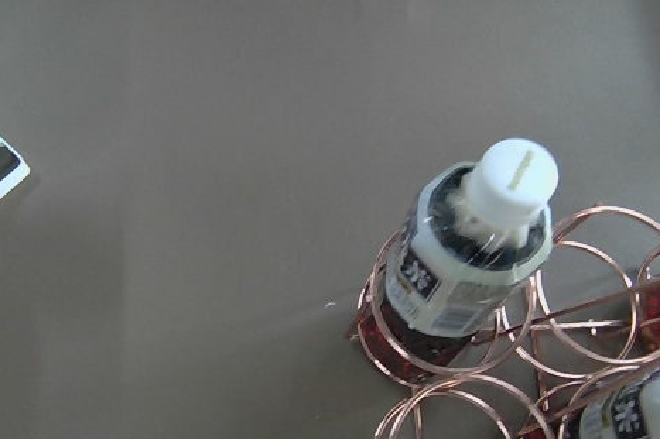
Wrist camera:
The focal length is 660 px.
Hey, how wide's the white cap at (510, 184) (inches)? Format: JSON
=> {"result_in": 1.2}
